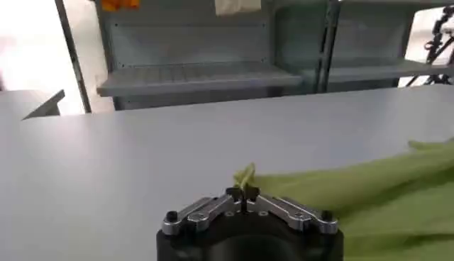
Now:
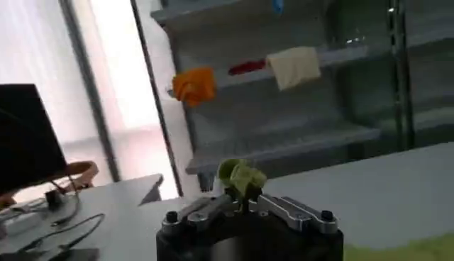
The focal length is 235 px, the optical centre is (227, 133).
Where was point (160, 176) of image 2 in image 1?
[60, 91]
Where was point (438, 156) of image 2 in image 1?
[344, 102]
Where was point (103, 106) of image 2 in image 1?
out of view
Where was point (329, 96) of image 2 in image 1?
[263, 37]
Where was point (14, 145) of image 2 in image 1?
out of view
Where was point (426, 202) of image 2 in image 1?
[330, 136]
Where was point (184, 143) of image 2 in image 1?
[97, 61]
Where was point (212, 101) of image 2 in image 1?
[136, 14]
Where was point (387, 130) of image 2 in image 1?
[307, 78]
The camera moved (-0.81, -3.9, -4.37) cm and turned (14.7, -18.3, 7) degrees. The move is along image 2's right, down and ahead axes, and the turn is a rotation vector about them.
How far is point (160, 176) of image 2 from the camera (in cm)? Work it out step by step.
In image 1: (60, 91)
Lens distortion: small
Corrected for the turn = (60, 91) rotated by (-14.7, 18.3, -7) degrees = (155, 167)
Parallax in y = 167 − 176 = -9 px, too small to triangulate
Estimated depth ≈ 82.7 cm
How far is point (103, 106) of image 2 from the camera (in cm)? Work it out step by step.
In image 1: out of view, so can't triangulate
Estimated depth ≈ 167.9 cm
